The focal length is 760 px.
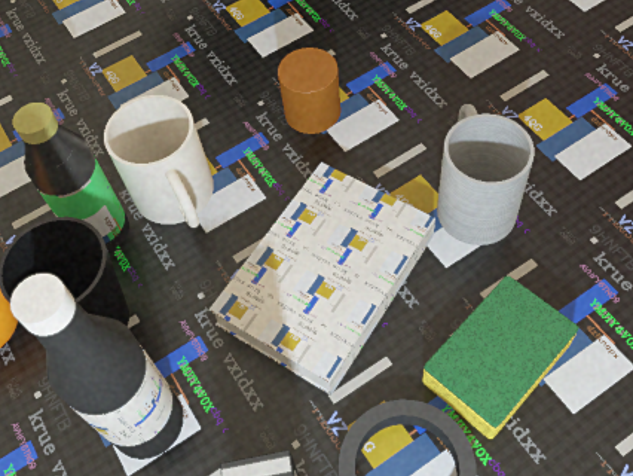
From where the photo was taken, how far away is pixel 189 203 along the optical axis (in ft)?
2.099

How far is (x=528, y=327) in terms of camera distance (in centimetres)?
59.8

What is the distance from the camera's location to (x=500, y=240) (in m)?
0.678

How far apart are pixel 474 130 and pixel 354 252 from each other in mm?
145

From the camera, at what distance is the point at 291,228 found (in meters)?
0.664

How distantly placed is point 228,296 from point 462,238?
0.697 ft

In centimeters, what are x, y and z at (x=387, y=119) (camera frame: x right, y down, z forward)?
(7.1, -11.8, 75.5)

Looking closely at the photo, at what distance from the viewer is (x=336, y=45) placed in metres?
0.810

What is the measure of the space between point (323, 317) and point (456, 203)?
147 mm

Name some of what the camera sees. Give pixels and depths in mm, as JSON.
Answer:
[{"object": "bottle", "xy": [100, 369], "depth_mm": 473}, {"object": "cylinder", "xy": [309, 89], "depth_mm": 700}, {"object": "mug", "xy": [153, 140], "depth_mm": 718}]

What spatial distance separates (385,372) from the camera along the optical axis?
62.6 centimetres

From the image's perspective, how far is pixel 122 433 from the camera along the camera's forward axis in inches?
21.44

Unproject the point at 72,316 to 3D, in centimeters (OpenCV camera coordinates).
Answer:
(-13.8, 4.4, 43.2)

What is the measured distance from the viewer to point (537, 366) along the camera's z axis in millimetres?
582
